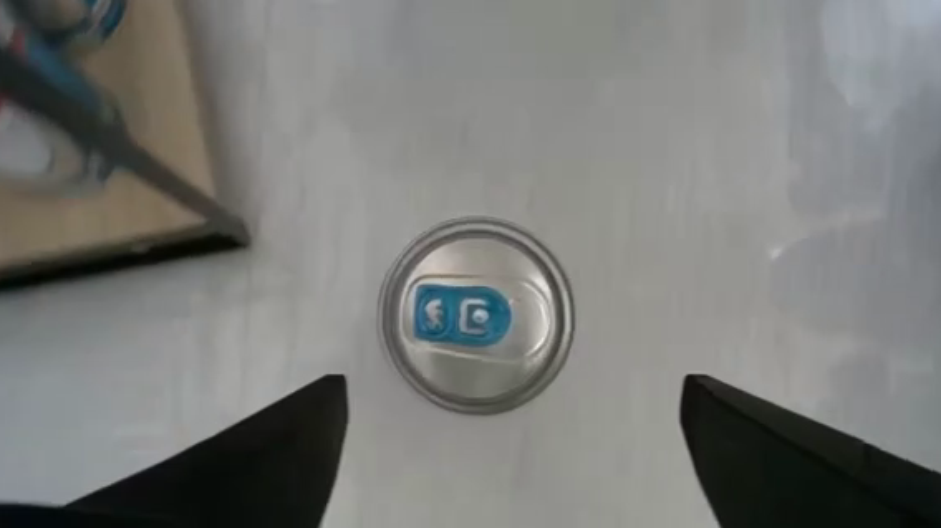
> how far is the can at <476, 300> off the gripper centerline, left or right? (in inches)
0.1 in left.
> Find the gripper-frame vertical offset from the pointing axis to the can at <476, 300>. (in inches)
1.4 in down.
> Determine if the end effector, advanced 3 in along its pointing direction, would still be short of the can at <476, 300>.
Yes.
